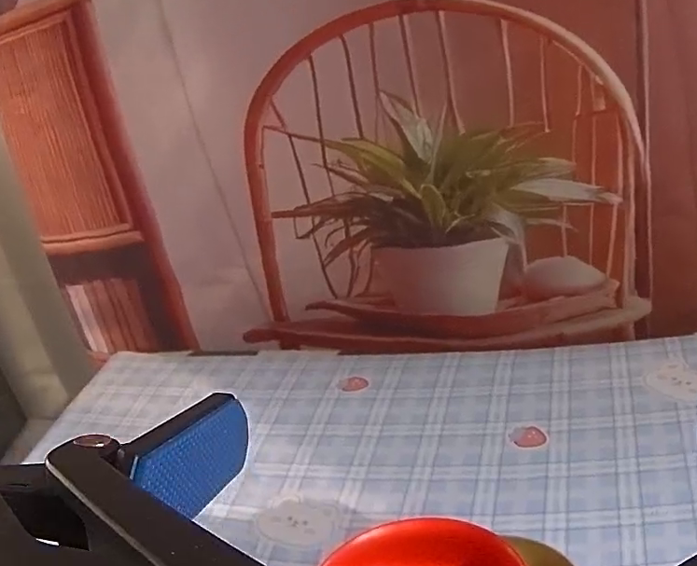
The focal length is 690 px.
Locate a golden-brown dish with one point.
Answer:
[549,561]

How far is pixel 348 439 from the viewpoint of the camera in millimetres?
584

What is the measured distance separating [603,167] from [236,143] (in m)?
0.378

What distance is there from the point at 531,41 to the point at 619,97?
3.91 inches

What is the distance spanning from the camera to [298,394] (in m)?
0.661

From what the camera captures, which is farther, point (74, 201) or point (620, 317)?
point (74, 201)

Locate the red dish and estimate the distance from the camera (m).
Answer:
(423, 557), 0.374 m

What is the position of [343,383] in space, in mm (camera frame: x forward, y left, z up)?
(658, 6, -95)

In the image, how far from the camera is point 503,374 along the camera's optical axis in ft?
2.010

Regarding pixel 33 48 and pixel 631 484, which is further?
pixel 33 48

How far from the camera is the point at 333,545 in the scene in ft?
1.572

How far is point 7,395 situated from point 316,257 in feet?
3.959

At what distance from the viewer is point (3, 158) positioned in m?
1.301

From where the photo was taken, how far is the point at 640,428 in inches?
19.71

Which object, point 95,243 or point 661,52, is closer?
point 661,52

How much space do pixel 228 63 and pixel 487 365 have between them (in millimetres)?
393

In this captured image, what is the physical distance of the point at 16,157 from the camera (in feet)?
2.653

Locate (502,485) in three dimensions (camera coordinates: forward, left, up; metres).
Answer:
(0.495, -0.110, -0.151)

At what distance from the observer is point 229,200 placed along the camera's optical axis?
2.505ft
